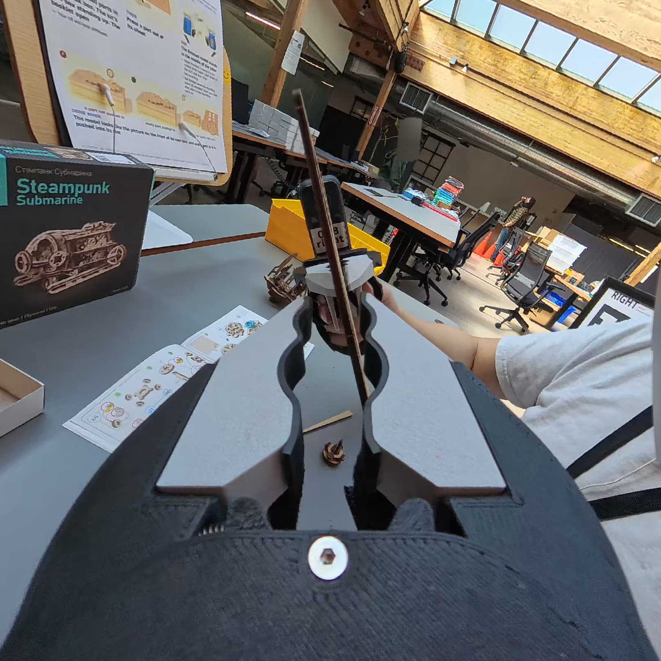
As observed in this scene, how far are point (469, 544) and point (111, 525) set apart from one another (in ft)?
0.198

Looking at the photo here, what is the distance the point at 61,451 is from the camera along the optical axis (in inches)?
10.71

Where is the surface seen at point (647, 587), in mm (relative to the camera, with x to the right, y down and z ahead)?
(245, 197, 251)

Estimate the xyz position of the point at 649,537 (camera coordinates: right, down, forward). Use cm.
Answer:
(26.1, 16.8, 26.6)

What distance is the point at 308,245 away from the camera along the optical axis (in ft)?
2.655

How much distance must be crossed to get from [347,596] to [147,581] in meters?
0.029

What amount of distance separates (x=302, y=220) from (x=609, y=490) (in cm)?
71.4

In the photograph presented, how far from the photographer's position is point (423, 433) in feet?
0.241

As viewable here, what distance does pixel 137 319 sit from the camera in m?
0.429

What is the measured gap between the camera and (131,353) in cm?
38.1

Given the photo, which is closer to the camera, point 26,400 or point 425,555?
point 425,555

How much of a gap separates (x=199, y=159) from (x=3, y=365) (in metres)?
0.439

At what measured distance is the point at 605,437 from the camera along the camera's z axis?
33.5 cm

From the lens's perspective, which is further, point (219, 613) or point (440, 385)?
point (440, 385)

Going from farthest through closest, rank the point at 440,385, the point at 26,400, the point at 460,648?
the point at 26,400
the point at 440,385
the point at 460,648

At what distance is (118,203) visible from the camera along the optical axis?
0.374 meters

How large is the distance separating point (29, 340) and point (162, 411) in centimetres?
36.8

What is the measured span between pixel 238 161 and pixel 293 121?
64.5 centimetres

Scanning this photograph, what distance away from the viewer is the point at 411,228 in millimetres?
1986

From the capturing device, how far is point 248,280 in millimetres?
642

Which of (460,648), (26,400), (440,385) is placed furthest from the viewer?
(26,400)

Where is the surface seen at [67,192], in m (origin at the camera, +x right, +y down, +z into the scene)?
(-0.248, -0.132, 0.319)
